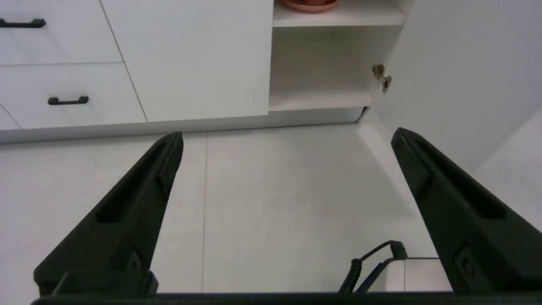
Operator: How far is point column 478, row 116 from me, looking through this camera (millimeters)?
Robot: 620 millimeters.
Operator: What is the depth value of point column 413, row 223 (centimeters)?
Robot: 81.5 centimeters.
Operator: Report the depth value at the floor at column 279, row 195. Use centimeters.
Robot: 85.4 centimeters.
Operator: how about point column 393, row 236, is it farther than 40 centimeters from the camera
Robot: Yes.
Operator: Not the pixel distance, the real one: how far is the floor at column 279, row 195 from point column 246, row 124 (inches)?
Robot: 12.1 inches.
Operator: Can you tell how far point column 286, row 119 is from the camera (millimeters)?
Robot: 1026 millimeters.
